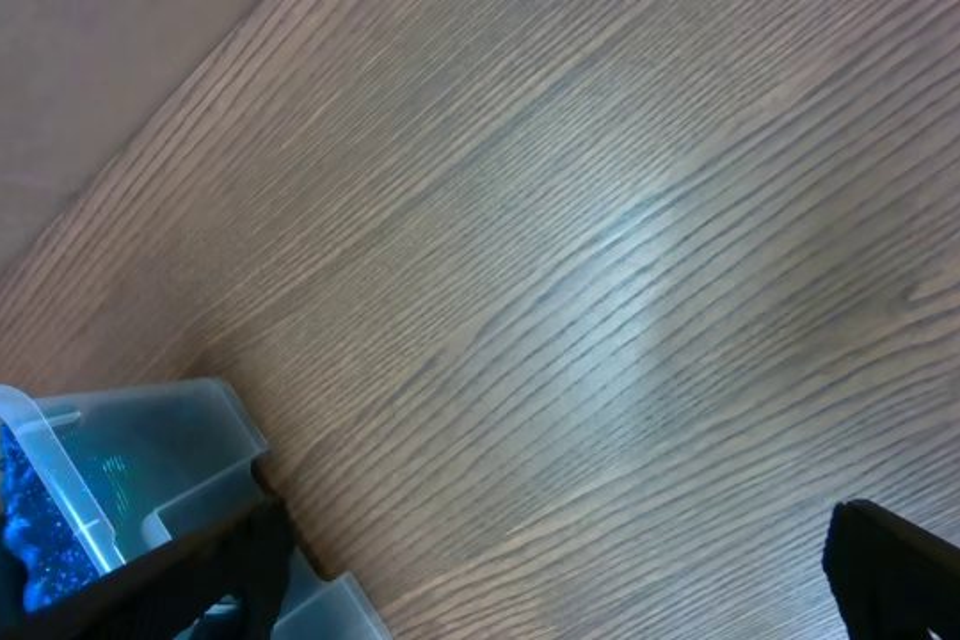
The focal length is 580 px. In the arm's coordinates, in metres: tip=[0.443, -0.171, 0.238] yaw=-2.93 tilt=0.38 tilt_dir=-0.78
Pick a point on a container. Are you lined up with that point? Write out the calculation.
Container: at (143, 452)
Spot straight below the gripper: (652, 332)
Offset right in the image: about -0.284 m
Offset up in the image: about -0.071 m
Image right, in the arm's axes = (cos(yaw), sin(yaw)) = (cos(-2.93), sin(-2.93)) = (-0.978, -0.210)
Image up, in the arm's axes = (-sin(yaw), cos(yaw)) = (0.210, -0.978)
Move = offset right * image right + offset up * image up = -0.284 * (-0.978, -0.210) + (-0.071) * (0.210, -0.978) = (0.263, 0.129) m
New position = tip + move = (0.443, -0.171) + (0.263, 0.129) = (0.706, -0.042) m
Distance to move = sqrt(0.263^2 + 0.129^2) = 0.293 m
Lined up (within 0.02 m)? 0.293 >= 0.02, so no
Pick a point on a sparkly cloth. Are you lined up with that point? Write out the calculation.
Sparkly cloth: at (40, 541)
Spot straight below the gripper: (652, 332)
Offset right in the image: about -0.311 m
Offset up in the image: about -0.108 m
Image right, in the arm's axes = (cos(yaw), sin(yaw)) = (cos(-2.93), sin(-2.93)) = (-0.978, -0.210)
Image up, in the arm's axes = (-sin(yaw), cos(yaw)) = (0.210, -0.978)
Move = offset right * image right + offset up * image up = -0.311 * (-0.978, -0.210) + (-0.108) * (0.210, -0.978) = (0.281, 0.171) m
New position = tip + move = (0.443, -0.171) + (0.281, 0.171) = (0.724, 0.000) m
Distance to move = sqrt(0.281^2 + 0.171^2) = 0.329 m
Lined up (within 0.02 m)? 0.329 >= 0.02, so no
